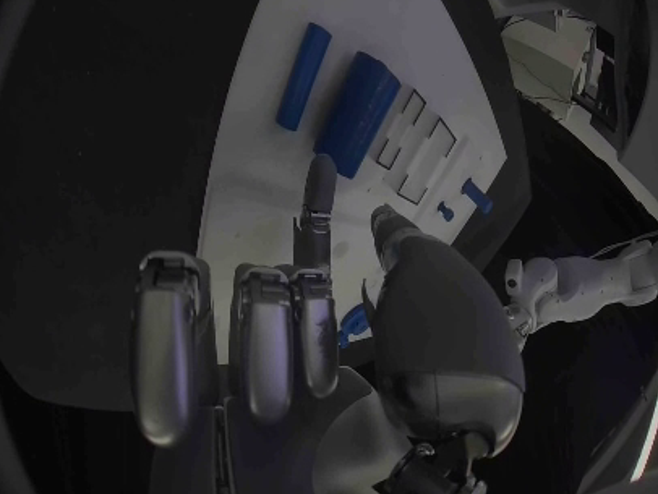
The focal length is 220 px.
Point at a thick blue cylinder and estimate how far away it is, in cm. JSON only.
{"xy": [311, 51], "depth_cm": 10.1}
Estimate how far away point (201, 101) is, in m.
0.103
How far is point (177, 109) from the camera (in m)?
0.098
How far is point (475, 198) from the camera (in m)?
0.247
